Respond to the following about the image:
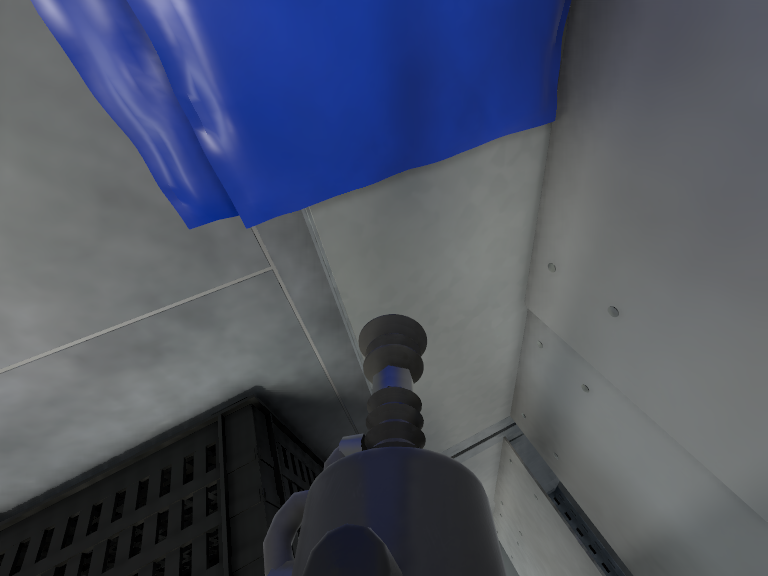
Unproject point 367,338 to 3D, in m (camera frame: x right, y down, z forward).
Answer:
(-0.006, 0.018, 0.119)

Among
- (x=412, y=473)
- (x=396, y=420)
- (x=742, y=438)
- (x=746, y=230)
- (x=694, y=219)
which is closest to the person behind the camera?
(x=412, y=473)

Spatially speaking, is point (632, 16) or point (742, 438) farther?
point (742, 438)

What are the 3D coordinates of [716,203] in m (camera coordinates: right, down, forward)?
(0.186, -0.047, 0.190)

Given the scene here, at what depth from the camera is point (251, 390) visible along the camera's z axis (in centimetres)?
40.2

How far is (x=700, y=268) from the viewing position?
211 millimetres

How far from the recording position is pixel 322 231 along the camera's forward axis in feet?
0.82

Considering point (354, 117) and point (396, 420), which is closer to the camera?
point (396, 420)

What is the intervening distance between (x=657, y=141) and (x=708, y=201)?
46 millimetres

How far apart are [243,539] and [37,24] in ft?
1.24

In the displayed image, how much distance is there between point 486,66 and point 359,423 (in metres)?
0.49

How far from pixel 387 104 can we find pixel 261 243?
16.6 cm

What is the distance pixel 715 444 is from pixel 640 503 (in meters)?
0.17

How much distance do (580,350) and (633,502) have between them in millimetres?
191

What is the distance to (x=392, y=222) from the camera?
0.880 ft

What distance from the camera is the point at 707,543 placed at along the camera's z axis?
0.986 ft

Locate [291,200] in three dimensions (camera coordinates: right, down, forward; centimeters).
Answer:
(-5.7, -5.4, 20.7)

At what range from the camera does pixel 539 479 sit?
1.01 meters

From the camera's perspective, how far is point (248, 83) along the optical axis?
164 mm

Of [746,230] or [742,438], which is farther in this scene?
[742,438]

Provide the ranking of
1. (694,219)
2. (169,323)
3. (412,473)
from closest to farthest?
1. (412,473)
2. (694,219)
3. (169,323)

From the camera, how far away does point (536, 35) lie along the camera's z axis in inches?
8.11

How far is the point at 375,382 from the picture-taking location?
4.06 inches
